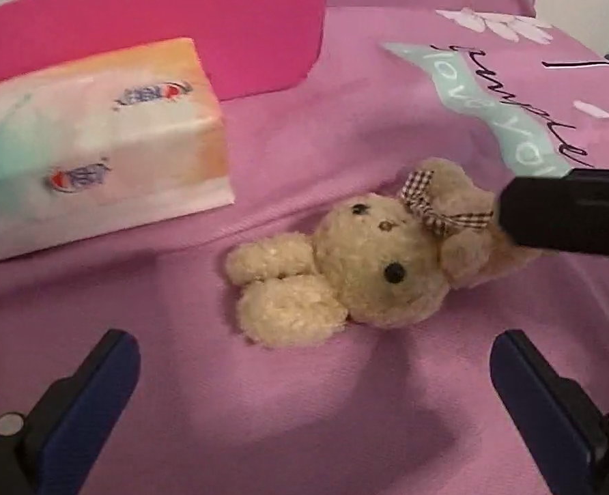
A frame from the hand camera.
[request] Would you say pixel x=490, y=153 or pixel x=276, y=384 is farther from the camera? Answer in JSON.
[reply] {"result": "pixel x=490, y=153"}
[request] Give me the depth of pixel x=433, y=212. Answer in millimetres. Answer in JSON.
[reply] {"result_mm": 149}
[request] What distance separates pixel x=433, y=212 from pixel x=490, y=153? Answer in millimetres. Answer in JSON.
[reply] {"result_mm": 104}
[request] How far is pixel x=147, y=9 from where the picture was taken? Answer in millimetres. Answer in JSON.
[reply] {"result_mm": 176}
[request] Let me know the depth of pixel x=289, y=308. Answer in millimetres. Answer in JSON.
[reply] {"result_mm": 137}
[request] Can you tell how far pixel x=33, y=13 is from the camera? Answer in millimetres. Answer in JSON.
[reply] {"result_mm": 149}
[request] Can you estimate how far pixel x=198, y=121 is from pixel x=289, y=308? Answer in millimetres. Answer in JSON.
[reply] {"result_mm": 76}
